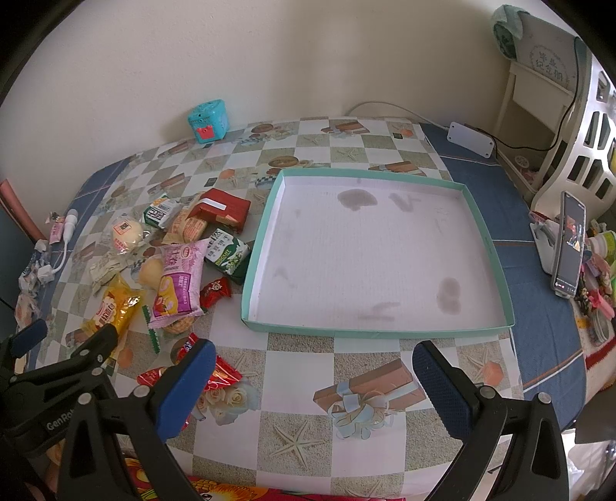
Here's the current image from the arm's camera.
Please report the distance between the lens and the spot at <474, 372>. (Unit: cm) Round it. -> Depth: 19 centimetres.
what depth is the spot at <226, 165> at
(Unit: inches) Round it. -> The camera is 16 inches from the spot at <226, 165>.
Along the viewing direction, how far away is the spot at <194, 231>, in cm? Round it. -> I'd say 29 centimetres.
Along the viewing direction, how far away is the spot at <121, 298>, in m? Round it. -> It's roughly 0.22 metres from the lens.
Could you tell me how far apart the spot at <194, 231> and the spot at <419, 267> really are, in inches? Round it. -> The distance is about 11 inches.
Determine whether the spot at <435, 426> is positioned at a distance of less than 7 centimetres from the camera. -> Nope
